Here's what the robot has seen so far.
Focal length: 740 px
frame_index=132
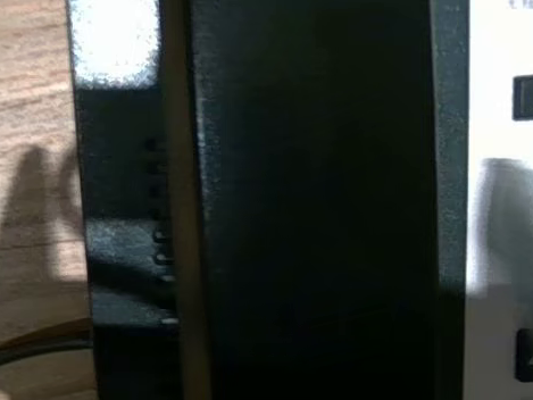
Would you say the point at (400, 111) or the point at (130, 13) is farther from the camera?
The point at (130, 13)
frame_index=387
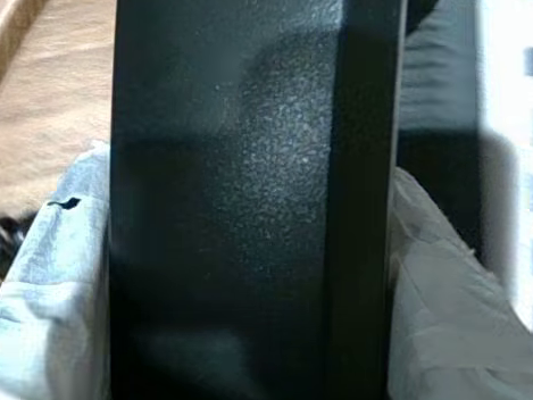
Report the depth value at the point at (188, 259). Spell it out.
Eleven centimetres
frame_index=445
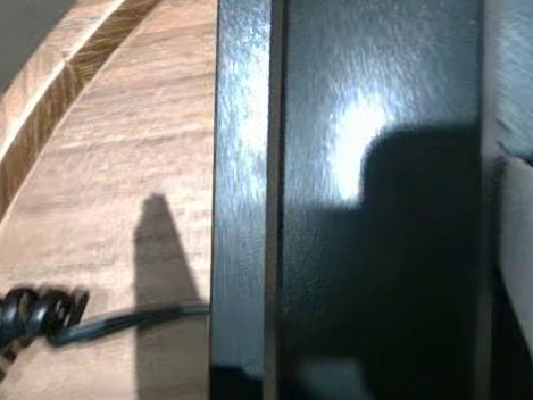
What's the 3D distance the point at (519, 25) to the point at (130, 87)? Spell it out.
Eleven centimetres
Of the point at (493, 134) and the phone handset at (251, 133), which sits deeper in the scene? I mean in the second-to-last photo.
The point at (493, 134)
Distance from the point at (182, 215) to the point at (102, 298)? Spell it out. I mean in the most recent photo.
Three centimetres
